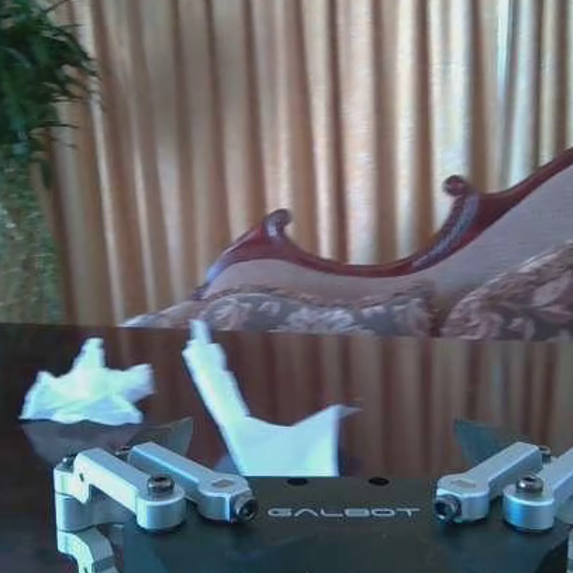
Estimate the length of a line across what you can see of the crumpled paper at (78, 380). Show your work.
True size ≈ 7.9 cm
Edge pixels: (36, 378), (153, 384)
Size in pixels = √((153 - 36)² + (384 - 378)²) = 117 px
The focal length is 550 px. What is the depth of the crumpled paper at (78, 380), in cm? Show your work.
Depth = focal length · true size / size in pixels = 550 · 7.9 / 117 = 37.1 cm
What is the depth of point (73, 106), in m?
2.52
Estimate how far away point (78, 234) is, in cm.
268.5
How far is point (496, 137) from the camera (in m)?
2.04
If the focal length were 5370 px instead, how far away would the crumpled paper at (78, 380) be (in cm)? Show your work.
Depth = focal length · true size / size in pixels = 5370 · 7.9 / 117 = 362.6 cm
